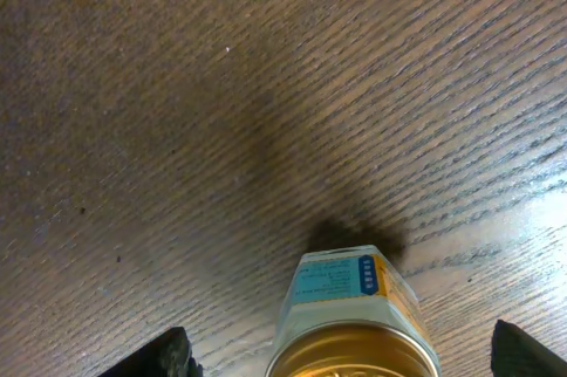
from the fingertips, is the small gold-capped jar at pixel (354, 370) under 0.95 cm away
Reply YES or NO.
NO
